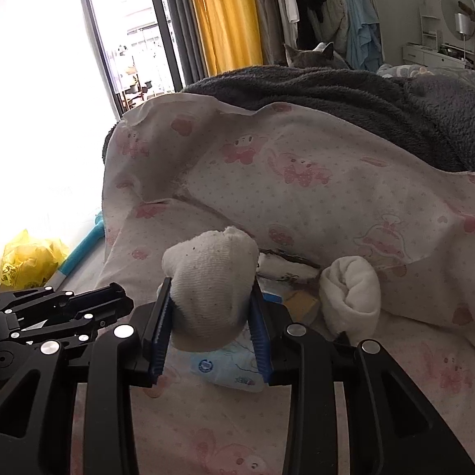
Operator: Measure the width of the white sock at (x=211, y=269) from the image. (in m) Answer in JSON.
Robot: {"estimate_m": 0.036}
Operator: Say the depth of the yellow bag. (in m) Answer in JSON.
Robot: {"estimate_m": 0.820}
